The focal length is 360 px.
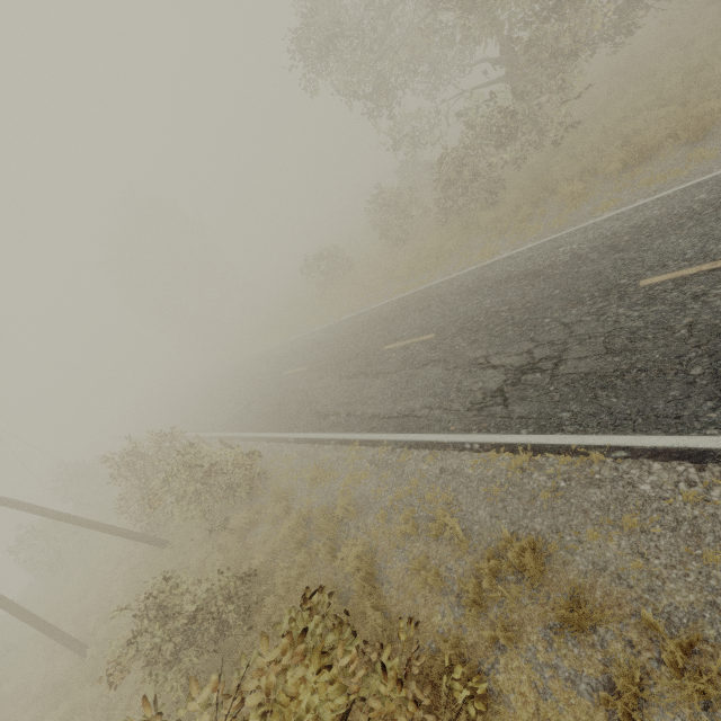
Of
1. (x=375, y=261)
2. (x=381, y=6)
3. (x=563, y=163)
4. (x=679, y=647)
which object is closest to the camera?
(x=679, y=647)

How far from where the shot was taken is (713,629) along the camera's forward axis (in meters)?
3.72

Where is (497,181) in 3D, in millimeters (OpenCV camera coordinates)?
(5968, -7786, 15719)

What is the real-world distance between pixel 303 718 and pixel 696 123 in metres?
14.7

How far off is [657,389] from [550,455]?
188 centimetres

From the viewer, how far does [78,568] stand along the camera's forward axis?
59.0ft

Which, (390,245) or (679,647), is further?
(390,245)

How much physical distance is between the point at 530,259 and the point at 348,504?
8603 mm

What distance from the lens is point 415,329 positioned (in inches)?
481

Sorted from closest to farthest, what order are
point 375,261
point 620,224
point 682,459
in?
1. point 682,459
2. point 620,224
3. point 375,261

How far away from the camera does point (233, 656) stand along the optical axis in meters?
7.30

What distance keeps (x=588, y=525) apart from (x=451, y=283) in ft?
31.4

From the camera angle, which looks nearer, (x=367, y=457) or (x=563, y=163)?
(x=367, y=457)

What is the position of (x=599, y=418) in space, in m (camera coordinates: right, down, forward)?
(3.91, 0.95, 5.89)

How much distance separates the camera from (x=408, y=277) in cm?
1702

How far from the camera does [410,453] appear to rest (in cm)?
841

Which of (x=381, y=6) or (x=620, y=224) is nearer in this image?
(x=620, y=224)

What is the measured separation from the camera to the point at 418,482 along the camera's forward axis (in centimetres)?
766

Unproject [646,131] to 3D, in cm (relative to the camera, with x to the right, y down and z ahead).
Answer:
(925, -742, 1167)

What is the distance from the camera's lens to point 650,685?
373cm
